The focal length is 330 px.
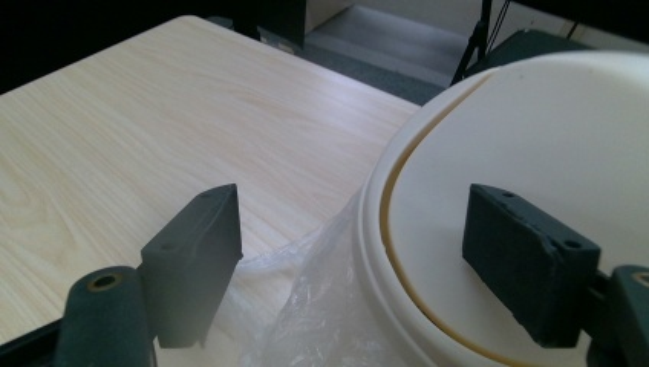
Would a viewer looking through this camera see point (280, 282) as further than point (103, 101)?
No

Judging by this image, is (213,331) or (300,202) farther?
(300,202)

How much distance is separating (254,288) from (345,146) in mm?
173

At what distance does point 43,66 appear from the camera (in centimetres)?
74.7

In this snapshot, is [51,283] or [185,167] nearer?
[51,283]

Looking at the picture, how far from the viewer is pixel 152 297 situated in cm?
6.6

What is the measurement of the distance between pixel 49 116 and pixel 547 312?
49.8cm

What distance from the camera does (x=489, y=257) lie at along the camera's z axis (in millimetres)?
88

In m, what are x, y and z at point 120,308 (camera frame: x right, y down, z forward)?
(-0.033, 0.020, 0.054)

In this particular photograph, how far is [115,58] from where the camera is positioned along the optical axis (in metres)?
0.466

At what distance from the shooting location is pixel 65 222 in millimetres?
294

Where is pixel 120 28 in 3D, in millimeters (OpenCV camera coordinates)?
(-538, -410, 872)

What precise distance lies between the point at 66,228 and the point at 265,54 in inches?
12.64

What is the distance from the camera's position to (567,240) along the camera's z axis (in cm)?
6.7

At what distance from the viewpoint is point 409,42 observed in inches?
63.14

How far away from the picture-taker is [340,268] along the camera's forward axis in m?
0.258

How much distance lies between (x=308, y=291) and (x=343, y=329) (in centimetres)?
3.8
